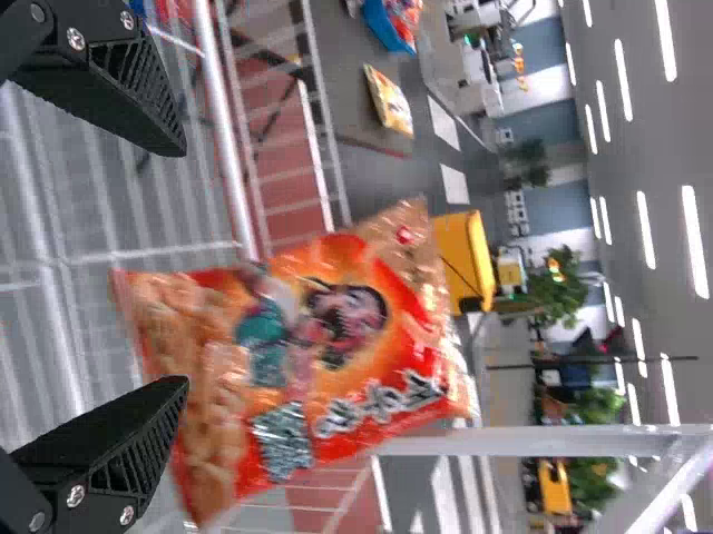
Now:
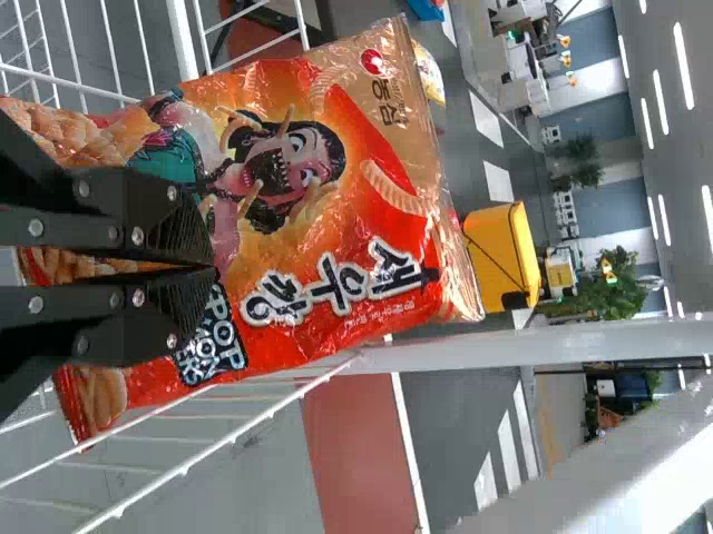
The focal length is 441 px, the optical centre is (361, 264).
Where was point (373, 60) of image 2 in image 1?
[403, 233]
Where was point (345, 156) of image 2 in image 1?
[387, 309]
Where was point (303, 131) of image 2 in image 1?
[357, 293]
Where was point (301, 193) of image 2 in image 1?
[358, 339]
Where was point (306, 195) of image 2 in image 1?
[362, 340]
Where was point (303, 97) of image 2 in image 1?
[356, 266]
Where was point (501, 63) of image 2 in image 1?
[459, 70]
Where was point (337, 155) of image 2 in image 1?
[381, 309]
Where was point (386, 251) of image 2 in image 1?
[413, 377]
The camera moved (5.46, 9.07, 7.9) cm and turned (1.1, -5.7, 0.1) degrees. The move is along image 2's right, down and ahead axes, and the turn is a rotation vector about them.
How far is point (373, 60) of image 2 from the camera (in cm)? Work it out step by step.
In image 1: (403, 233)
Lens distortion: small
With the camera's turn undone = (403, 233) rotated by (-1.1, 5.7, -0.1) degrees = (448, 241)
Shift in y = 241 − 60 = 181 px
Pixels from centre = 241 − 264 = -23 px
Depth = (focal length × move down − pixels from centre × move ahead) ÷ shift = (441 × 9.07 − (-23) × 7.9) ÷ 181 = (3999.87 − (-181.7)) ÷ 181 = 4181.57 ÷ 181 = 23.1 cm
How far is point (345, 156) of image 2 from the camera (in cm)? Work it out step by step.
In image 1: (387, 309)
Lens distortion: small
With the camera's turn undone = (387, 309) rotated by (-1.1, 5.7, -0.1) degrees = (432, 318)
Shift in y = 318 − 156 = 162 px
Pixels from centre = 318 − 264 = 54 px
Depth = (focal length × move down − pixels from centre × move ahead) ÷ shift = (441 × 9.07 − 54 × 7.9) ÷ 162 = (3999.87 − 426.6) ÷ 162 = 3573.27 ÷ 162 = 22.1 cm
